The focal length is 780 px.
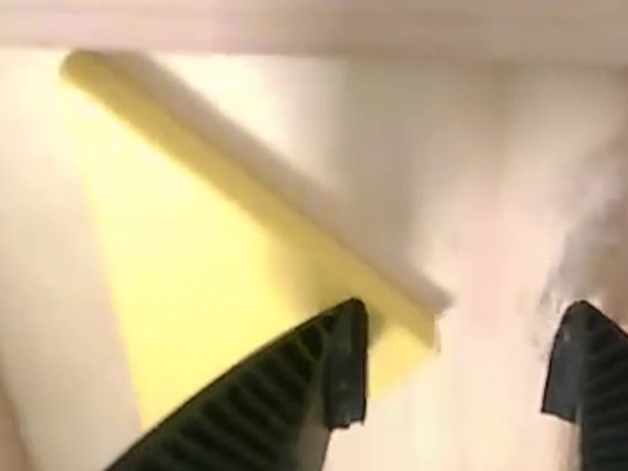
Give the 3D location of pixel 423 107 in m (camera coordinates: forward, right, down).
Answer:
(0.113, 0.016, -0.019)

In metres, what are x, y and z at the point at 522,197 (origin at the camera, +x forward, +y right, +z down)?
(0.120, 0.033, -0.006)

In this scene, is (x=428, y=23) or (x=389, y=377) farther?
(x=389, y=377)

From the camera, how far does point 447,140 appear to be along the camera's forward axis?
116 mm

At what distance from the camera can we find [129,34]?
10.3 cm

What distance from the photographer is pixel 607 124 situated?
0.365ft

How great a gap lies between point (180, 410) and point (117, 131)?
0.128 ft

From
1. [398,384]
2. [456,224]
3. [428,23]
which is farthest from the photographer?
[398,384]

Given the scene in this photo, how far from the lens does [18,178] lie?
0.414 ft

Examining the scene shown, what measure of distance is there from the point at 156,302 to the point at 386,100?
0.050 metres

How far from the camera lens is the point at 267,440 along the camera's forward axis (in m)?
0.098

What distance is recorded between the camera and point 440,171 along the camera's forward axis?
0.119 m

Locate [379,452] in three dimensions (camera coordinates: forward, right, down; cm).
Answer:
(15.9, 1.3, 4.3)

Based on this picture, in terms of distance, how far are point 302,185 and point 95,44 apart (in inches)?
1.41

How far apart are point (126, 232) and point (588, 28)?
7.3 centimetres

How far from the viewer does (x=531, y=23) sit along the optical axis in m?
0.098

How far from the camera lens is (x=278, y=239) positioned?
121 millimetres

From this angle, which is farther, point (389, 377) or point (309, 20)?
point (389, 377)

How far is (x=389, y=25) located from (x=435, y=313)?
0.056m

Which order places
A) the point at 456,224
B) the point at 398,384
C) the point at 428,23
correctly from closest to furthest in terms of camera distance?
the point at 428,23 < the point at 456,224 < the point at 398,384

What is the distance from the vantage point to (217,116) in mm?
117

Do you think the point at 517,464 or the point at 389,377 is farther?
the point at 517,464

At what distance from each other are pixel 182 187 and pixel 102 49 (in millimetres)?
22
